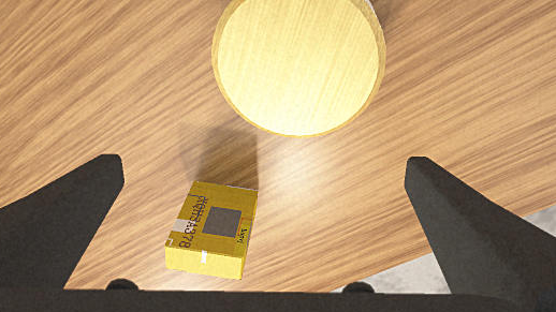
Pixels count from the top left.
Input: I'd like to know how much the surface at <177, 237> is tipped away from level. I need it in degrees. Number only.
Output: 90
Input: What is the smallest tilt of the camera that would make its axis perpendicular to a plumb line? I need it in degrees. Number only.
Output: 57
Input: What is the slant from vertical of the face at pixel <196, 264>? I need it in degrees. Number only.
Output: 90
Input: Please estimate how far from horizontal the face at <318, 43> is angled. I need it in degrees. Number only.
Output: 0
